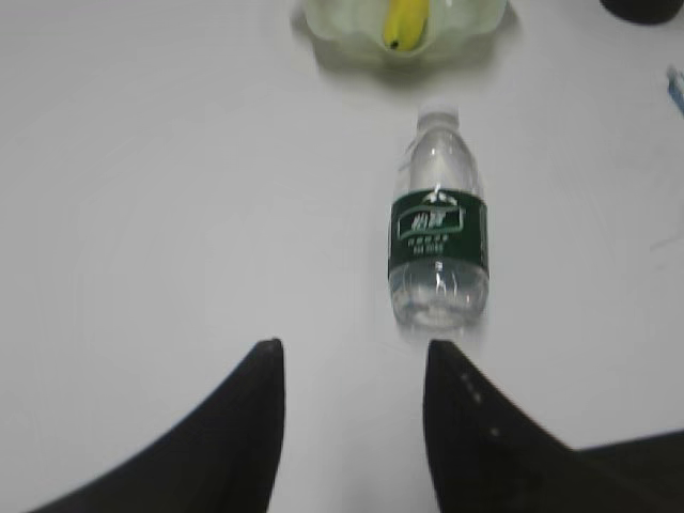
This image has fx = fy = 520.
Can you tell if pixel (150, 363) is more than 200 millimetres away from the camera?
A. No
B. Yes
B. Yes
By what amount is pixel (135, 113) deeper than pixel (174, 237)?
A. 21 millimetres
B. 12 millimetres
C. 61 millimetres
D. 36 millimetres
C. 61 millimetres
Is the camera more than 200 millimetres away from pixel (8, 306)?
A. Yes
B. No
A. Yes
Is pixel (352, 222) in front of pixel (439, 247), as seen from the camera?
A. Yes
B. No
B. No
